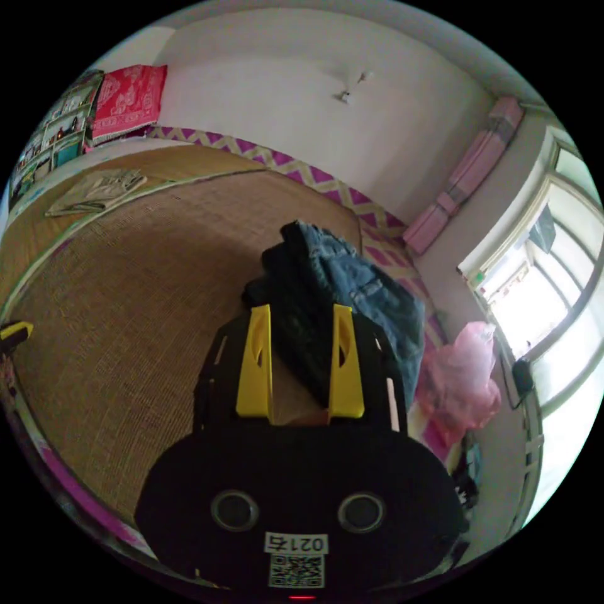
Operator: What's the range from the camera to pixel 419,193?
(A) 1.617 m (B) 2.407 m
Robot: (A)
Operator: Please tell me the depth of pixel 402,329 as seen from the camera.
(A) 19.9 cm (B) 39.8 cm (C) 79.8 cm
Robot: (B)
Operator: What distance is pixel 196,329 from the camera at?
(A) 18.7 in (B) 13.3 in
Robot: (B)
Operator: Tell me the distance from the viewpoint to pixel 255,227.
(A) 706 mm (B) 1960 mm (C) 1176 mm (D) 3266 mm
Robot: (A)
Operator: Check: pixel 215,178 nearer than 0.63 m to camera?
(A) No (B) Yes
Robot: (A)
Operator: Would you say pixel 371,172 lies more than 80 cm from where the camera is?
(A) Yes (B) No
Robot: (A)
